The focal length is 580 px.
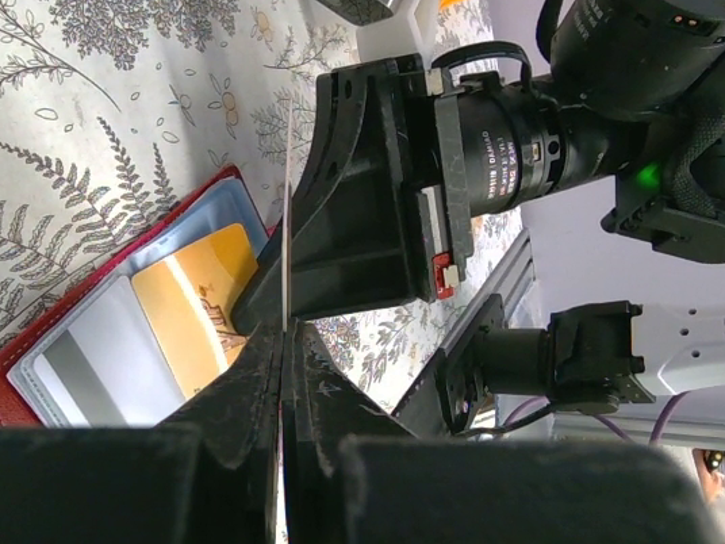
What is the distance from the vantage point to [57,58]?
0.196m

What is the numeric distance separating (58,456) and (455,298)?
541 mm

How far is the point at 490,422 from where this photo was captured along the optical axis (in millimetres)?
578

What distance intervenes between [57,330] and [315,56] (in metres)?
0.242

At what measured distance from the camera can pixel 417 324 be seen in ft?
1.556

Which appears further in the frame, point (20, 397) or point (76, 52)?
point (76, 52)

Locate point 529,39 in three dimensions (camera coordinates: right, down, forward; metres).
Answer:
(0.209, -0.294, 0.757)

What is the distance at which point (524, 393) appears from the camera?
0.557 meters

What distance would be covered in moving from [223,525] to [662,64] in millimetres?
233

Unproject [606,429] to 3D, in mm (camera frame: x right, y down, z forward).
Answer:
(331, 216, 842)

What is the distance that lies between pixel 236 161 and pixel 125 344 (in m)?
0.110

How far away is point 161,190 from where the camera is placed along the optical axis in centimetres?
23.8

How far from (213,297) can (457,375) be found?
323 mm

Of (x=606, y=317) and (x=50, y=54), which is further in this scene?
(x=606, y=317)

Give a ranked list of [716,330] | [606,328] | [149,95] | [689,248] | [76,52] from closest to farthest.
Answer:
[76,52], [149,95], [689,248], [716,330], [606,328]

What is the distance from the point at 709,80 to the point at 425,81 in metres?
0.112

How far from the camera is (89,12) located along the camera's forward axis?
0.209 meters

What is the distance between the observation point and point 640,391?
48.5 centimetres

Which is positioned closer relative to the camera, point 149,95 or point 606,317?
point 149,95

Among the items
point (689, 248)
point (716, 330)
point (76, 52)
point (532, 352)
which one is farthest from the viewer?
point (532, 352)

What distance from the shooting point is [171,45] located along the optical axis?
24.8 centimetres

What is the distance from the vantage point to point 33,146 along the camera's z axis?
186 mm

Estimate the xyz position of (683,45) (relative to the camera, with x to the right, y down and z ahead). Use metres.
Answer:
(0.111, -0.079, 0.215)
